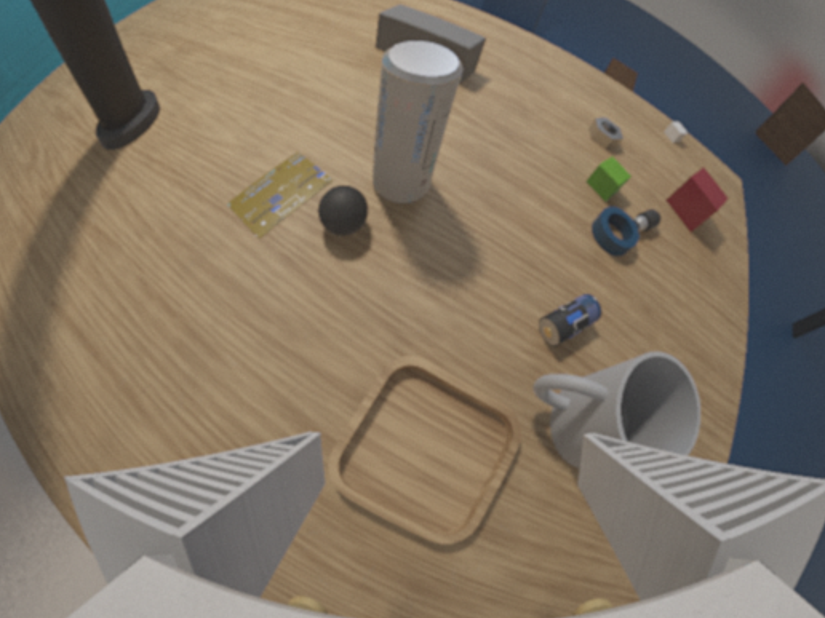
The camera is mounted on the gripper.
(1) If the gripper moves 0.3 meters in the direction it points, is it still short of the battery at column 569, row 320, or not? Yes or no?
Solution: no
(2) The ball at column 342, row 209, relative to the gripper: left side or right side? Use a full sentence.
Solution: The ball at column 342, row 209 is positioned to the gripper's left.
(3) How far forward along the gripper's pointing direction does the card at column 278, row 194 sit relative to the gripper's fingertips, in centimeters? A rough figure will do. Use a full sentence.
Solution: Looking down the gripper's axis, the fingertips are behind the card at column 278, row 194 by 19 centimeters.
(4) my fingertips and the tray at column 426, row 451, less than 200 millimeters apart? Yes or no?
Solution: yes
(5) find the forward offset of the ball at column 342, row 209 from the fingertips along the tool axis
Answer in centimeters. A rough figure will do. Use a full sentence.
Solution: Projected onto the approach axis, the distance from the fingertips to the ball at column 342, row 209 comes to 15 centimeters.
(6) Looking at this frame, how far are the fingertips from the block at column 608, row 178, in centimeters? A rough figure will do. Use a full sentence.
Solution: The block at column 608, row 178 lies roughly 35 centimeters from the fingertips.
